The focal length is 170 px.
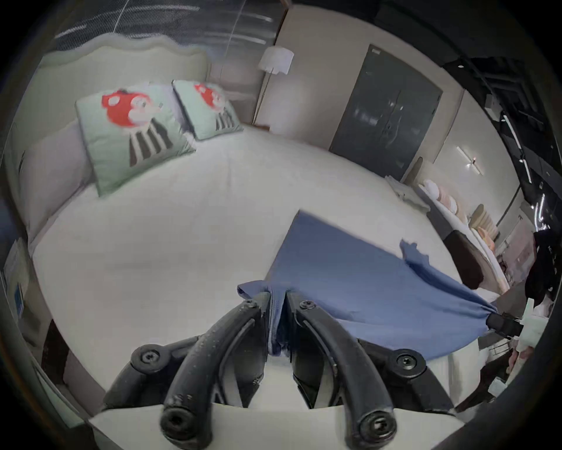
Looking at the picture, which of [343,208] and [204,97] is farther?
[204,97]

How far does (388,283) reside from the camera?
332 millimetres

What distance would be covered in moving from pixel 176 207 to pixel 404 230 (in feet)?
2.716

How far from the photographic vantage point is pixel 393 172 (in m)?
2.481

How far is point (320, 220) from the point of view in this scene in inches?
17.99

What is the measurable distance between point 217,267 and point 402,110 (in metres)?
3.194

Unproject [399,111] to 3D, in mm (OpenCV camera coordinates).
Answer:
(1893, -1818, 1816)

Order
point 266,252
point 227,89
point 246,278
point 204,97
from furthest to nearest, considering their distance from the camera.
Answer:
point 227,89 → point 204,97 → point 266,252 → point 246,278

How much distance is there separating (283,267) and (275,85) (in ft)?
9.352

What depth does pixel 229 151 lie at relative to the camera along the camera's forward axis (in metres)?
0.665

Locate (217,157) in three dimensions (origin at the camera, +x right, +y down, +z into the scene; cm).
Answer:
(-25.7, -27.0, 59.8)

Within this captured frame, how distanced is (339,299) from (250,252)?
0.623 ft

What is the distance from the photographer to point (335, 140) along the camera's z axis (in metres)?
2.425

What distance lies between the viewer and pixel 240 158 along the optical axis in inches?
25.17

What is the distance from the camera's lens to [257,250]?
32.6 centimetres

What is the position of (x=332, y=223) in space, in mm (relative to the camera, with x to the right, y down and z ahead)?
(148, -3, 465)

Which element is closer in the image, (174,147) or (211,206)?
(211,206)

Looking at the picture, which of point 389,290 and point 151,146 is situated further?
point 151,146

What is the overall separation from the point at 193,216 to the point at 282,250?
21.0 cm

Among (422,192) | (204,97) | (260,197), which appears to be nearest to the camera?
(260,197)

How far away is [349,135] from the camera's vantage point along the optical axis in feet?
7.592

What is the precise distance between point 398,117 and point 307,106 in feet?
4.994

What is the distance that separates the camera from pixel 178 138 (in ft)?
1.607
